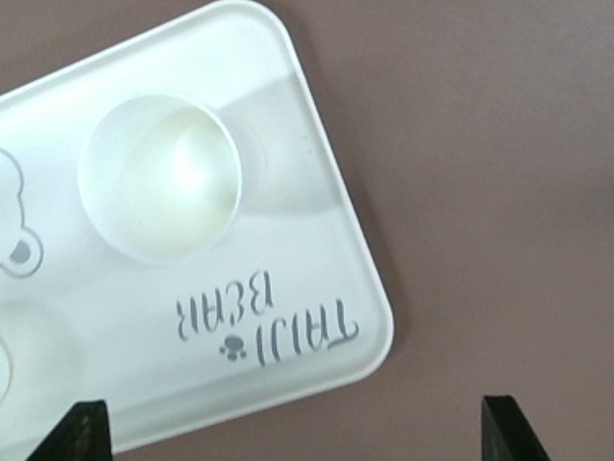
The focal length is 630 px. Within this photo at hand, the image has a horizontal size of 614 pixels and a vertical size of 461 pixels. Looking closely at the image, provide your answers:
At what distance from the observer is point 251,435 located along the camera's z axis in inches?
15.37

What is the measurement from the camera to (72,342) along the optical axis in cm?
40.0

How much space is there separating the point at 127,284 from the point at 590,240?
10.49 inches

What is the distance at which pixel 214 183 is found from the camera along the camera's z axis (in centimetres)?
36.5

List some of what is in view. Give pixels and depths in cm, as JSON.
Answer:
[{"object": "tray", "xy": [303, 324], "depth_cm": 36.8}]

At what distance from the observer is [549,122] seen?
1.070 ft

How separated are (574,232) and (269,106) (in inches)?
7.09

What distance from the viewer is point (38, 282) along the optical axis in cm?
39.9

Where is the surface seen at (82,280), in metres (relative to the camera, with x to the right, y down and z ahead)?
(-0.136, 0.030, 0.392)

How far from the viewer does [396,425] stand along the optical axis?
37.2 centimetres

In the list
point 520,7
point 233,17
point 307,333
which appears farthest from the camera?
point 307,333

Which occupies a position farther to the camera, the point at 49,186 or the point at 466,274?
the point at 49,186

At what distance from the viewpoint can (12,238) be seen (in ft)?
1.306

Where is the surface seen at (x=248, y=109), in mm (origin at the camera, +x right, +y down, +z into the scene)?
(-33, -68, 354)

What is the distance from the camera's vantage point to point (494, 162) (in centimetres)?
33.5

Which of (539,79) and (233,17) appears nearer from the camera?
(539,79)

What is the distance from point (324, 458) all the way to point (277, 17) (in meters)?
0.258

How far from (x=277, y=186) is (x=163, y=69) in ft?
0.309
